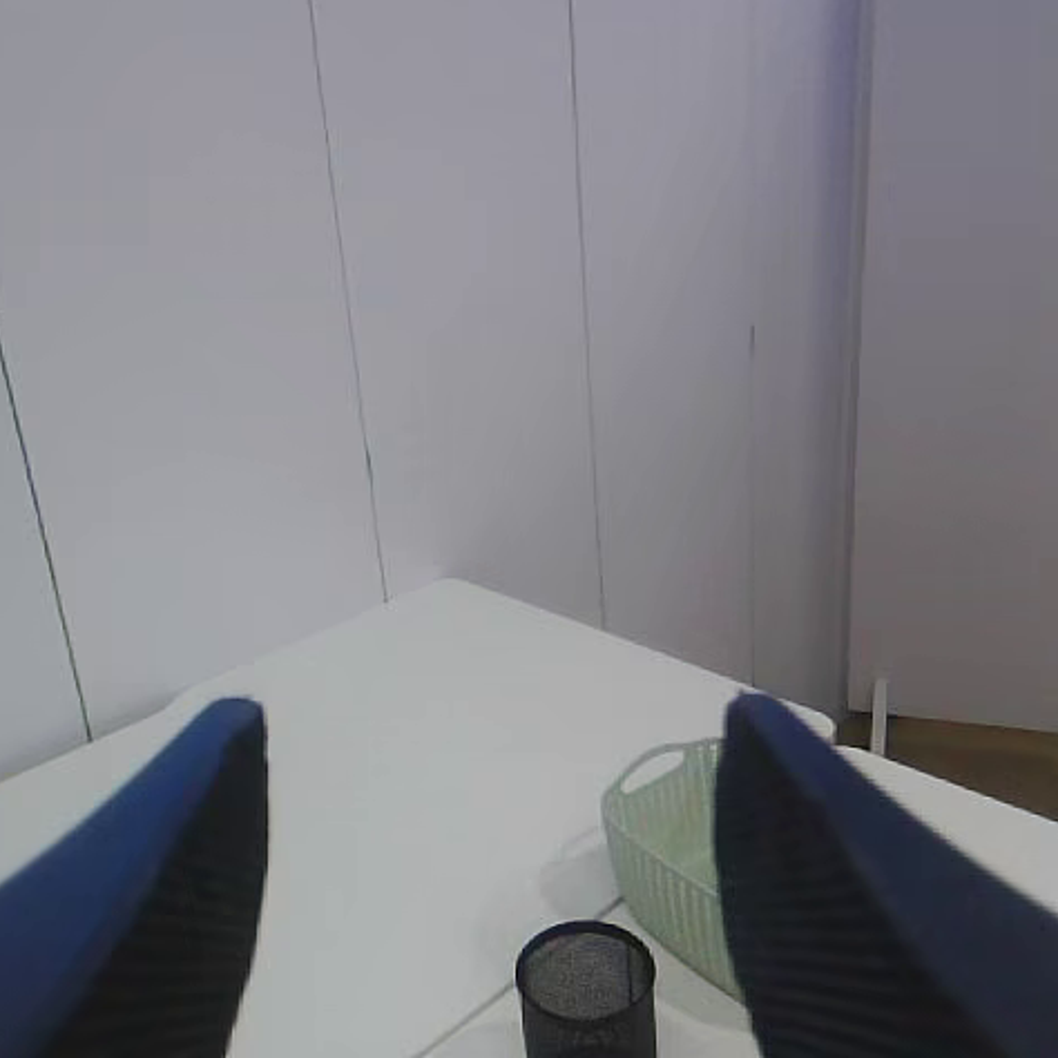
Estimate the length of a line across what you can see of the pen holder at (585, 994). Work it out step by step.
Actual size ≈ 8.2 cm
Edges: (516, 988), (652, 988)
Apparent size = 652 - 516 = 136 px
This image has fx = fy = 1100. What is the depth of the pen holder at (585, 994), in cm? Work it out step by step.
Distance = focal length · actual size / apparent size = 1100 · 8.2 / 136 = 66.3 cm
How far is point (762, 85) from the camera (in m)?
1.694
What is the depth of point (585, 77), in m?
1.454
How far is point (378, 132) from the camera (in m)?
1.267
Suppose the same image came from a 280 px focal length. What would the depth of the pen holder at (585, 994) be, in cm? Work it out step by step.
Distance = focal length · actual size / apparent size = 280 · 8.2 / 136 = 16.9 cm
